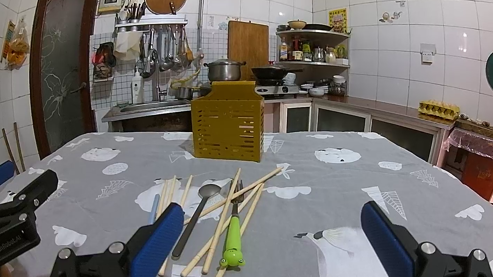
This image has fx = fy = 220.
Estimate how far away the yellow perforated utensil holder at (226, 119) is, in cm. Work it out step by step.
Real span ≈ 15.6 cm
Edge pixels: (191, 119), (263, 121)
Apparent span = √((263 - 191)² + (121 - 119)²) = 72 px
Distance = focal length × real span / apparent span = 220 × 15.6 / 72 = 47.7 cm
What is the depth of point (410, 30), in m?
1.38
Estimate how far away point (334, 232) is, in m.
0.24
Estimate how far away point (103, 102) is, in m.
1.29
